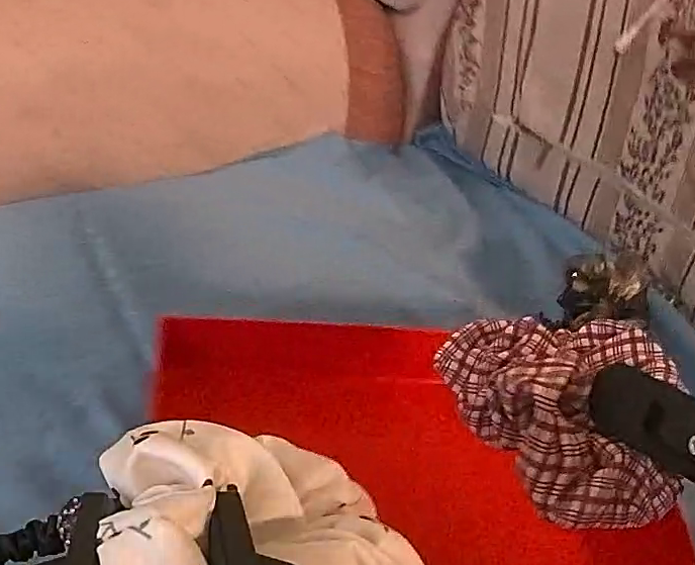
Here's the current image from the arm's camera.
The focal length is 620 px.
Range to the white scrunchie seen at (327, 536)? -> The white scrunchie seen at (327, 536) has a depth from the camera of 12.2 cm.
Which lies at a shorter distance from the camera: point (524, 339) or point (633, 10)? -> Looking at point (524, 339) and point (633, 10), the camera sits closer to point (524, 339).
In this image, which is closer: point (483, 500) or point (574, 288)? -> In the comparison between point (483, 500) and point (574, 288), the closer to the camera is point (483, 500).
